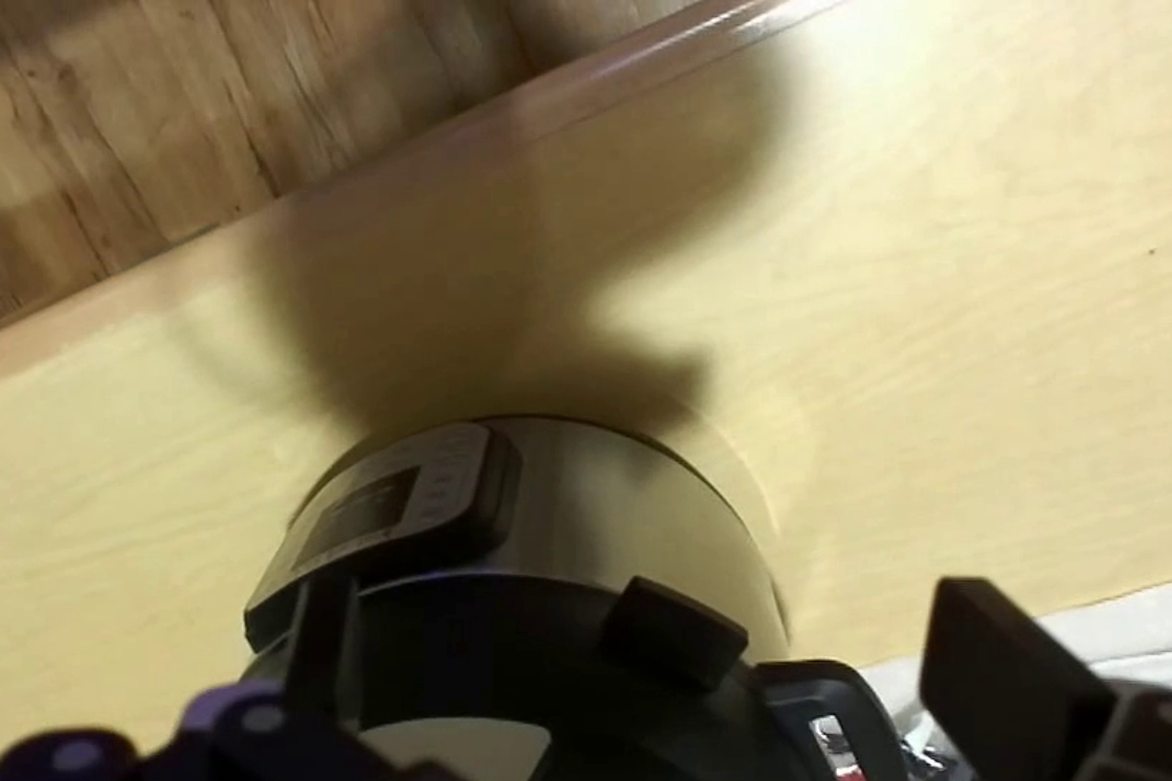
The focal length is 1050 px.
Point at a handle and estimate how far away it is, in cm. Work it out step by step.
Pixel: (813, 690)
Opposite edges: (802, 756), (884, 709)
Apparent size = sqrt((884 - 802)**2 + (756 - 709)**2) = 95 px
Physical size ~ 3.6 cm
Depth = focal length * physical size / apparent size = 1050 * 3.6 / 95 = 39.8 cm
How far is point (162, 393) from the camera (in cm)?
61.5
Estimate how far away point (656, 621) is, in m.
0.362
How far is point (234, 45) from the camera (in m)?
1.252
